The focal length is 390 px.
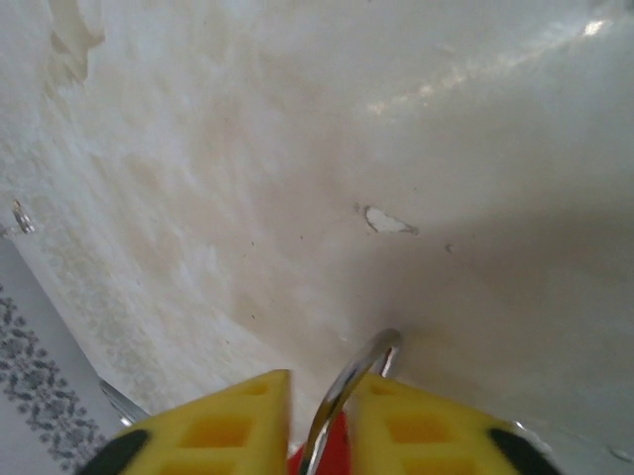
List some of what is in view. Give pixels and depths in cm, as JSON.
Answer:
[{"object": "shackle", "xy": [347, 381], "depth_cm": 8.4}]

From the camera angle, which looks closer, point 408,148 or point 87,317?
point 408,148

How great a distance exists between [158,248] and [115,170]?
0.121 feet

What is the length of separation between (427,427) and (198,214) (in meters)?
0.095

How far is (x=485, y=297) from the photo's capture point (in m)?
0.071

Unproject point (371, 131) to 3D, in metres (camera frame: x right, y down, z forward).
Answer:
(0.010, -0.020, 0.071)

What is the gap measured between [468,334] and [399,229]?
0.084 ft

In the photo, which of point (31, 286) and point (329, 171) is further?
point (31, 286)

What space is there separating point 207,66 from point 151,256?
0.114 metres

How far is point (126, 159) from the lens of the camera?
0.488 ft

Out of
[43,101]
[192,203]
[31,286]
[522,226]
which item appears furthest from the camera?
[31,286]

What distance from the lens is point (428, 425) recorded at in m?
0.071

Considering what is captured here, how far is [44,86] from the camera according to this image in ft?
0.562

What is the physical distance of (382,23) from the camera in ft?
0.199

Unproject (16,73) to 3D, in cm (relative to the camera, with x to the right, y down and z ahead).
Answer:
(-14.7, -8.2, 18.8)

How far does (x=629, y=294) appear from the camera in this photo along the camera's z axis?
55mm

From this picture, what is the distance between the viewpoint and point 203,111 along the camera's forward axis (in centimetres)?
10.2

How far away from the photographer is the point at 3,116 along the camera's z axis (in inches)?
9.61
